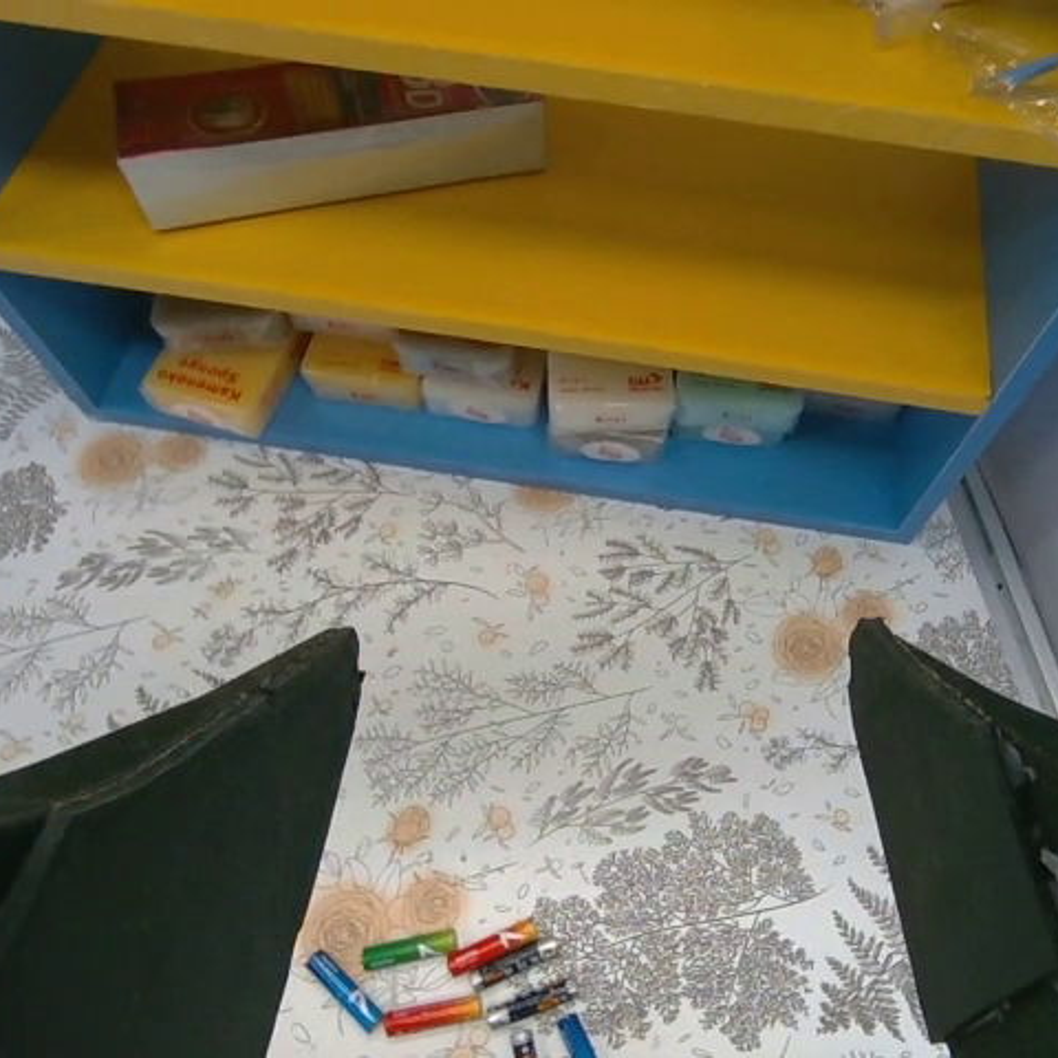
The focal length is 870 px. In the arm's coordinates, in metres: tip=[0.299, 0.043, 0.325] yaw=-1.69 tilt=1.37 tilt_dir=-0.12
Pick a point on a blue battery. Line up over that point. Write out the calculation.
Blue battery: pixel (325, 968)
Where the gripper would land: (587, 879)
Error right in the image: about -0.119 m
Error up in the image: about -0.040 m
Image right, in the arm's axes = (cos(yaw), sin(yaw)) = (cos(-1.69), sin(-1.69)) = (-0.119, -0.993)
Image up, in the arm's axes = (-sin(yaw), cos(yaw)) = (0.993, -0.119)
Move = error right * image right + error up * image up = -0.119 * (-0.119, -0.993) + (-0.040) * (0.993, -0.119) = (-0.026, 0.123) m
Target = tip + move = (0.299, 0.043) + (-0.026, 0.123) = (0.273, 0.166) m
Length of the move = sqrt((-0.026)^2 + 0.123^2) = 0.126 m
Lined up before the move (within 0.02 m)? 0.126 >= 0.02, so no
